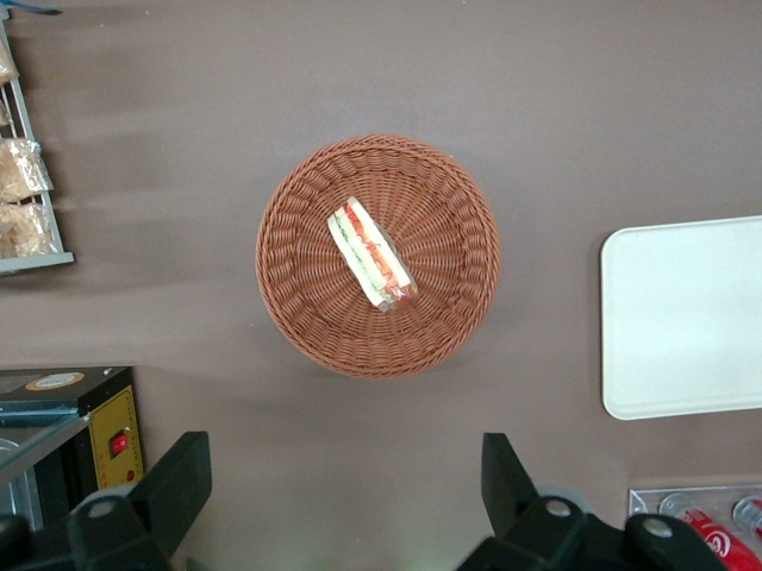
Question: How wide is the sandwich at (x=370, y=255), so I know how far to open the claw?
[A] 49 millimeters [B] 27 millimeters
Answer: A

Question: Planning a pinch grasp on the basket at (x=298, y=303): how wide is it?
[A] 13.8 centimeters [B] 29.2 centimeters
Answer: B

